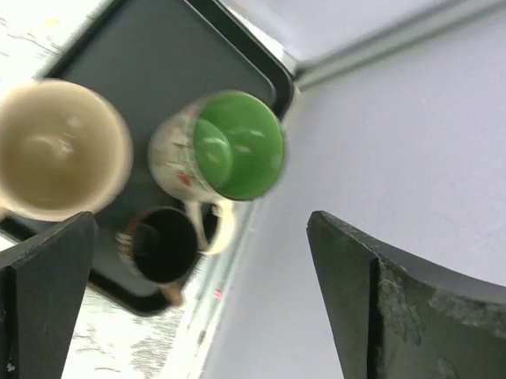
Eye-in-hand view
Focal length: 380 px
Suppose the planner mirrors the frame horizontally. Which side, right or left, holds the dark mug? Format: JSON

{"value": "right"}

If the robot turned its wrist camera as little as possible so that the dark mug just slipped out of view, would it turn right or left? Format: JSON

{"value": "right"}

